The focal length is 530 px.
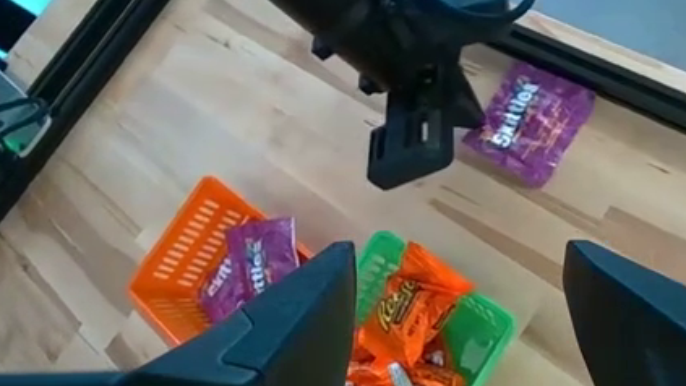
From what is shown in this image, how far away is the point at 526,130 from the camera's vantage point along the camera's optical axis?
38.9 centimetres

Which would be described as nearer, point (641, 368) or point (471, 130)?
point (641, 368)

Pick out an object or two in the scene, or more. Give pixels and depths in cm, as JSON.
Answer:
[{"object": "orange bucket", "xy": [185, 257], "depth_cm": 46.2}]

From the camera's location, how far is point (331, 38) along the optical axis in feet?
0.99

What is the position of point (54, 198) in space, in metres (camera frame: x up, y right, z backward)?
(-0.005, -0.298, -0.602)

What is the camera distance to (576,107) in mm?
377

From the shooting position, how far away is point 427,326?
325 millimetres

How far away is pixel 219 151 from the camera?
0.52 metres

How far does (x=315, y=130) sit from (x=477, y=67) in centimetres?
15.4

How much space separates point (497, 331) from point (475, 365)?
0.03m

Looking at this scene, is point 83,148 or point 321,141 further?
point 83,148

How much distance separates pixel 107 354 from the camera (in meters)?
0.51

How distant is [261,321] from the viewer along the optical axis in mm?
73

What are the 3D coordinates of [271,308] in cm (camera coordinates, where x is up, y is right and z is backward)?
(-1.6, -1.0, -7.7)

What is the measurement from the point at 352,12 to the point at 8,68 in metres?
0.58

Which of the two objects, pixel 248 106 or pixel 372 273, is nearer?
pixel 372 273

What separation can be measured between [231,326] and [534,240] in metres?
0.33

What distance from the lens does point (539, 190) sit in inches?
14.76
